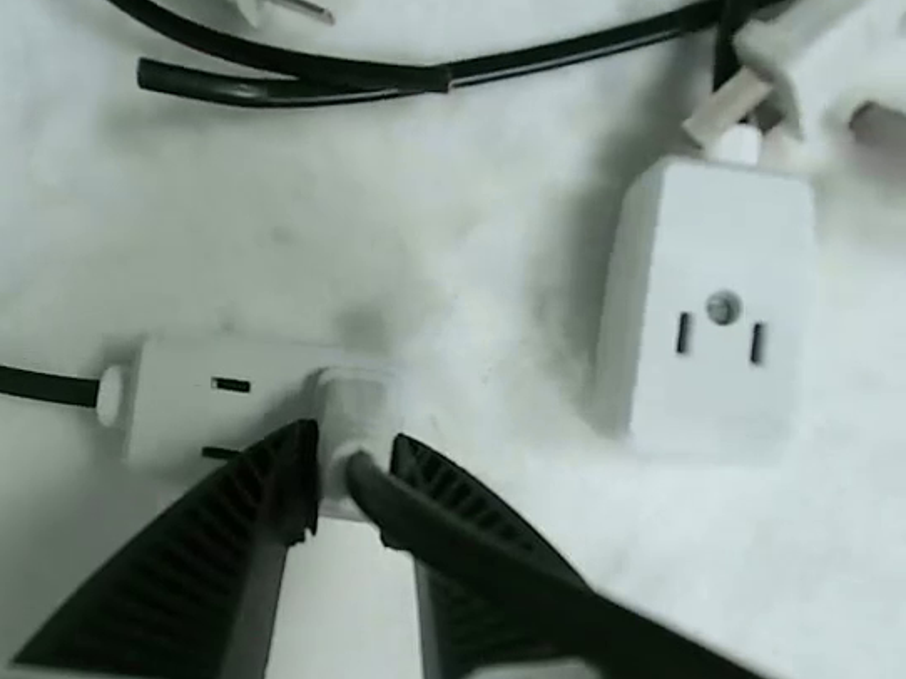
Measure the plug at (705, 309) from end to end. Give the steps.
Physical span ≈ 5.1 cm
Opposite edges: (686, 453), (726, 165)
Span in pixels = √((726 - 686)² + (453 - 165)²) = 291 px
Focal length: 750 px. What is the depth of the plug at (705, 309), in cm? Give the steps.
Distance = focal length · physical span / span in pixels = 750 · 5.1 / 291 = 13.1 cm
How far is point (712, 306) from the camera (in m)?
0.135
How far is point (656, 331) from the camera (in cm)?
13.3
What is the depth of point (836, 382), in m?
0.137
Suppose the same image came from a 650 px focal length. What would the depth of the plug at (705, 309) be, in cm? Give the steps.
Distance = focal length · physical span / span in pixels = 650 · 5.1 / 291 = 11.4 cm
